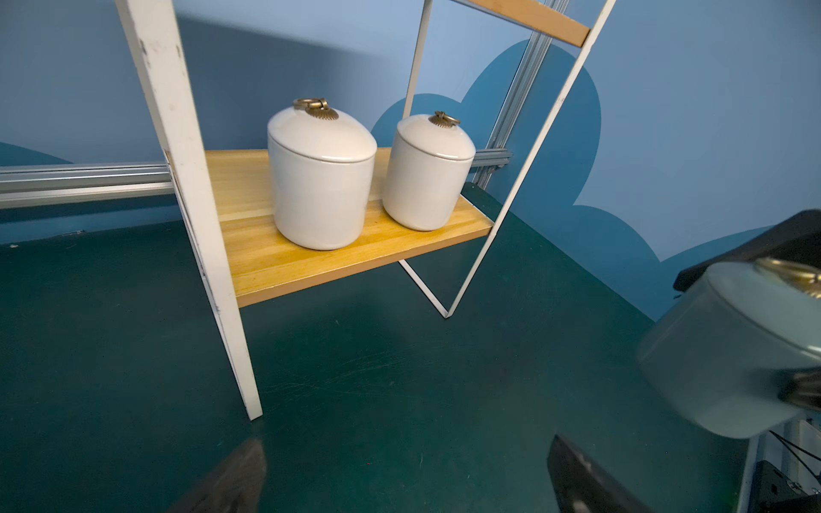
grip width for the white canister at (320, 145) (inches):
2.7
